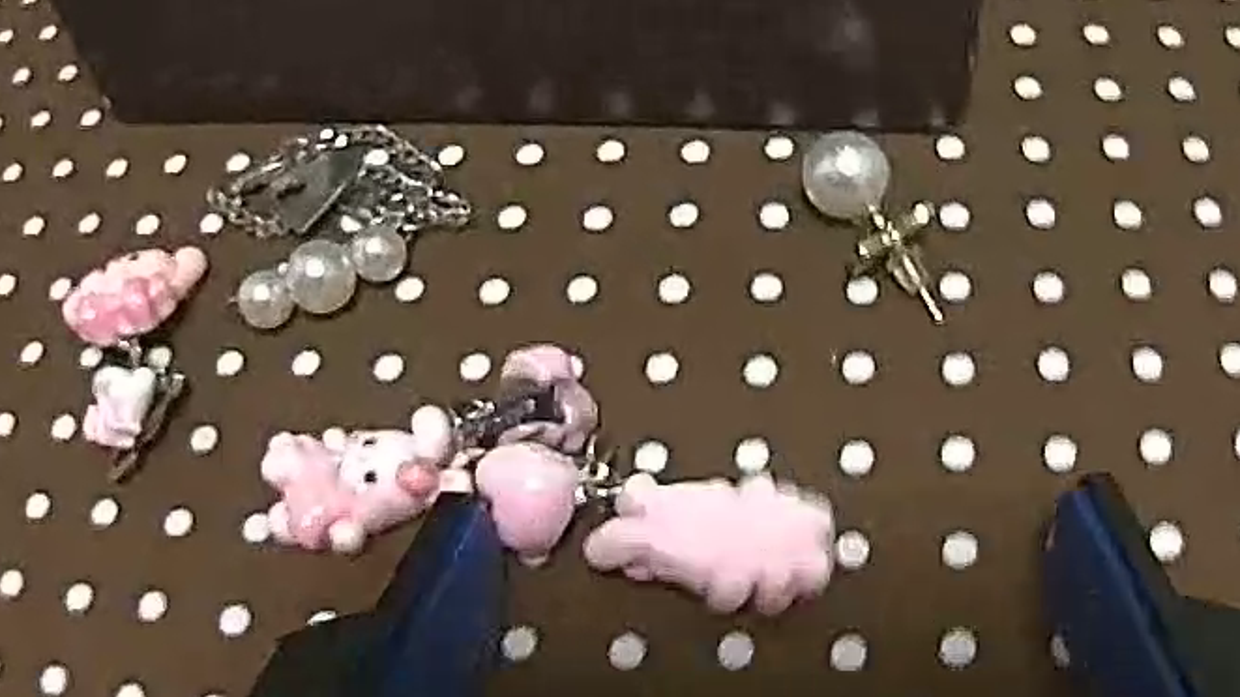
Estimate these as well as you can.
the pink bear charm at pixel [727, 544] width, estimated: 1.3 centimetres
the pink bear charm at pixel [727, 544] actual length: 2.7 centimetres
